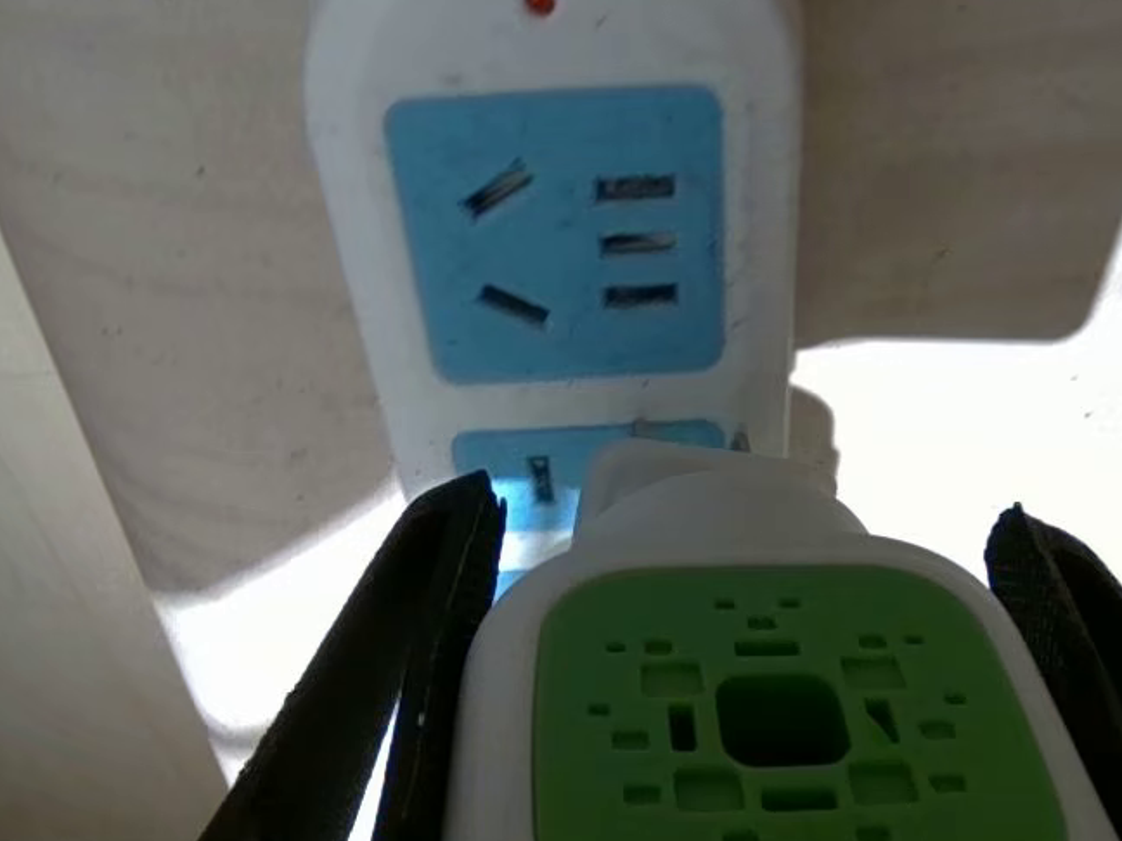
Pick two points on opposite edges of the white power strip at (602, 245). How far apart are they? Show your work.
Physical size ≈ 5.2 cm
Edges: (336, 245), (793, 245)
Size in the image = 793 - 336 = 457 px
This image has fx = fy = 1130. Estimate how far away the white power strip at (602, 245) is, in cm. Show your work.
Depth = focal length * physical size / size in the image = 1130 * 5.2 / 457 = 12.9 cm
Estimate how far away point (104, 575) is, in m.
1.375
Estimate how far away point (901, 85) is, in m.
0.145
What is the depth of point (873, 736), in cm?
8.3
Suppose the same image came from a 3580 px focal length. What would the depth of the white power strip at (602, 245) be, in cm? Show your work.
Depth = focal length * physical size / size in the image = 3580 * 5.2 / 457 = 40.7 cm
